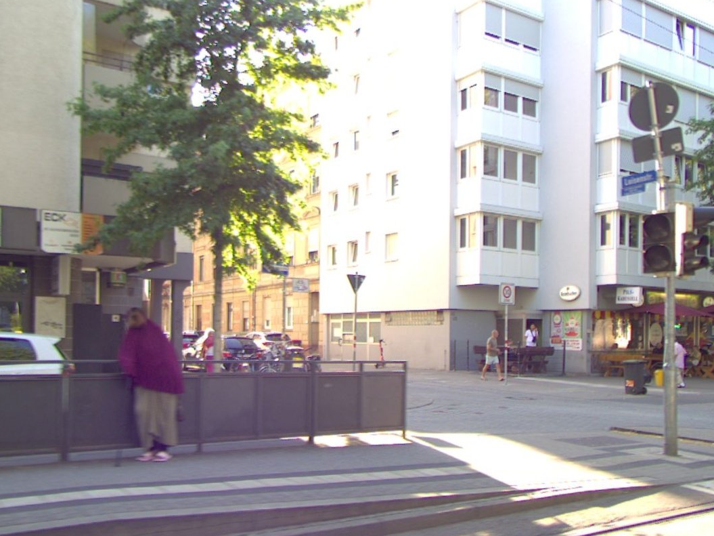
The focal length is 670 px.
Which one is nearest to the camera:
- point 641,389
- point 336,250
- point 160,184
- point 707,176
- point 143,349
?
point 143,349

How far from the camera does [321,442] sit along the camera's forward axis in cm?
750

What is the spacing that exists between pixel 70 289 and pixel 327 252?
825 inches

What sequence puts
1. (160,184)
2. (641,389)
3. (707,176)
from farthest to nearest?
(707,176) > (641,389) > (160,184)

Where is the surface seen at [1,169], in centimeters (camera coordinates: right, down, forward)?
(-764, -206, 1384)

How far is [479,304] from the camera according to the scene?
2886 cm

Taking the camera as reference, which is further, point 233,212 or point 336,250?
point 336,250

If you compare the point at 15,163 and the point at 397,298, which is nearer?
the point at 15,163

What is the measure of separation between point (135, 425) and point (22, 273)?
9.42 m

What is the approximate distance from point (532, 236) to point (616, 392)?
11945 millimetres

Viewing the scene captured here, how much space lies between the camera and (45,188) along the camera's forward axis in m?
14.3

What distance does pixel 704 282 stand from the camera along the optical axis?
100 feet

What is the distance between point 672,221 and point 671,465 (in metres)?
3.17

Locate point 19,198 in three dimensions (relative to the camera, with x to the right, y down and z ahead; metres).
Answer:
(-7.34, -1.46, 14.02)

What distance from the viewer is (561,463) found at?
7.54m

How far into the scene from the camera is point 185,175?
10627 millimetres

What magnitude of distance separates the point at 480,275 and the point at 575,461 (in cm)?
1932

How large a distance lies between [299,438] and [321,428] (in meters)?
0.30

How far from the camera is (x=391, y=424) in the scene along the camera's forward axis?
848 cm

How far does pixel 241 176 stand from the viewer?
1186cm

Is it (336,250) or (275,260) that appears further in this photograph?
(336,250)

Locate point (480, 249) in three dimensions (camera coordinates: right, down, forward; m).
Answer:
(4.82, -0.68, 27.13)

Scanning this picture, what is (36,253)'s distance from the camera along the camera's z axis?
46.4 feet
